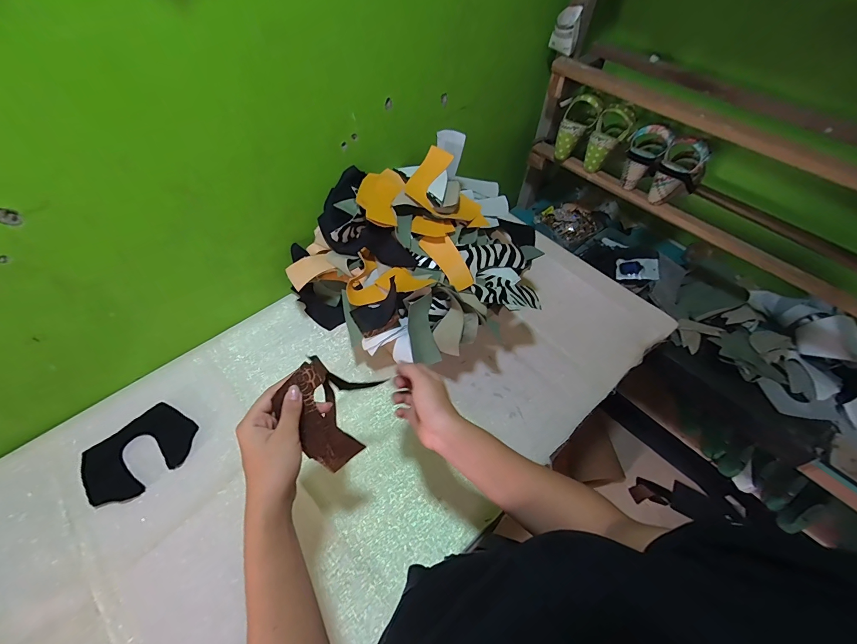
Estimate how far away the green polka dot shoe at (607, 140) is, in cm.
86.9
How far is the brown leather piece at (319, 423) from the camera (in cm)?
39.2
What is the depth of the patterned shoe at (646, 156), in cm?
83.0
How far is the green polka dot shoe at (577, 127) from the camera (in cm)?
89.2
